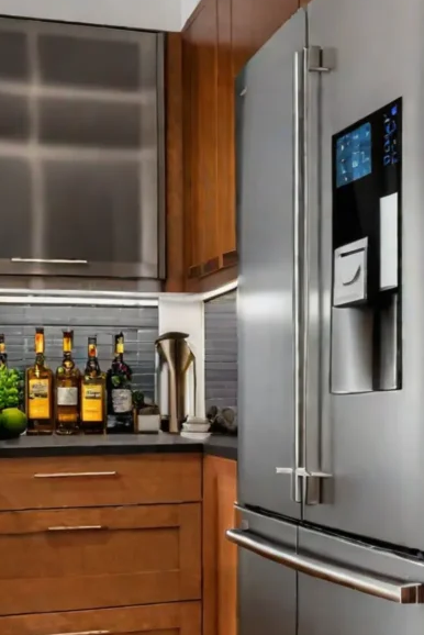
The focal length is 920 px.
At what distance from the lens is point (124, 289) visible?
3.30m

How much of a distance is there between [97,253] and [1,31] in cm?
78

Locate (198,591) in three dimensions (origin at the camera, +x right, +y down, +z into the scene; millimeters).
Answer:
(-43, 842, 2757)

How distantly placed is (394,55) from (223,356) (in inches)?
73.7

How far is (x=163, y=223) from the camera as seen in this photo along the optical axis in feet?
10.6

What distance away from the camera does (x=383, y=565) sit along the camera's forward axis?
4.92ft

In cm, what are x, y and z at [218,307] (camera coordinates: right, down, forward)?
(2, -4, 338)

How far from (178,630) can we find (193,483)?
450 millimetres

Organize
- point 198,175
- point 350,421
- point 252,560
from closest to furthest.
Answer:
point 350,421
point 252,560
point 198,175

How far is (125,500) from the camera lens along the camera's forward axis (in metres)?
2.71

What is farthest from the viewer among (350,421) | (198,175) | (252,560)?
(198,175)

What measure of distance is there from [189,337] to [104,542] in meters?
1.04

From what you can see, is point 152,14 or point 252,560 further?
point 152,14

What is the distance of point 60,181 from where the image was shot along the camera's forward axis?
124 inches

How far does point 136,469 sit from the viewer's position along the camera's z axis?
108 inches

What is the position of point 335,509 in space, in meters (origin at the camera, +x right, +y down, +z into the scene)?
(0.23, 0.36, 1.69)

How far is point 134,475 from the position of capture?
2.73 m

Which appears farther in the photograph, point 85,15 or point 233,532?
point 85,15

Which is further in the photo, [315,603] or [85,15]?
[85,15]

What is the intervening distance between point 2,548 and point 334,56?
1.66 meters

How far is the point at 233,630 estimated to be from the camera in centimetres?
256

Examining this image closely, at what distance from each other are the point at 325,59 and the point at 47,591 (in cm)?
169

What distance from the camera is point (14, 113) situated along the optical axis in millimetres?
3130
